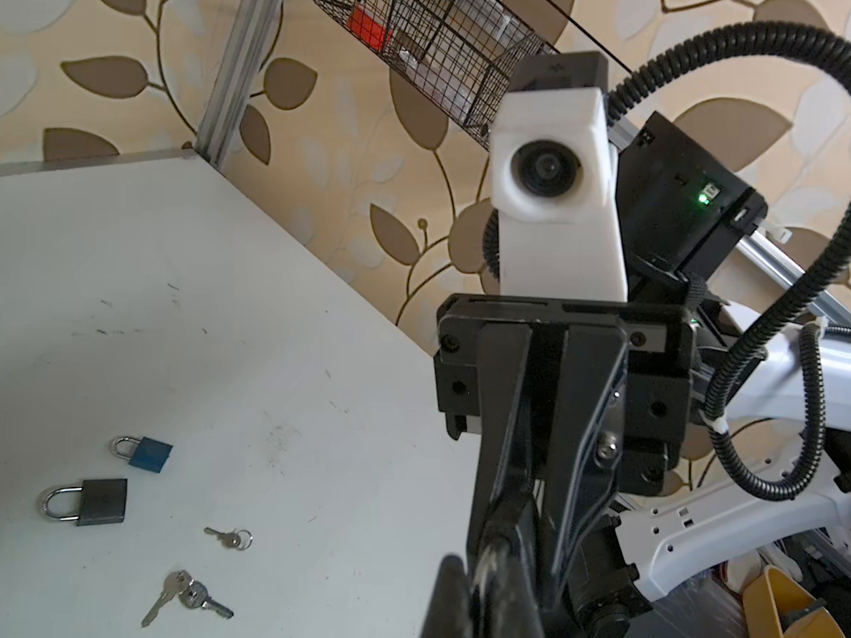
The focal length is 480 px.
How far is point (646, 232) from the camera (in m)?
0.231
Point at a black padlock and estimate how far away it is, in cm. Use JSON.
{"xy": [101, 492], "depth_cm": 36.7}
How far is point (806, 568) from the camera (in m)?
1.110
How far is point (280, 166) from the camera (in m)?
0.800
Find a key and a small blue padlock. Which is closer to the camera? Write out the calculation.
Key: at (178, 582), depth: about 36.6 cm
Small blue padlock: at (148, 454), depth: about 40.6 cm
Depths: 36.6 < 40.6
Closer: key
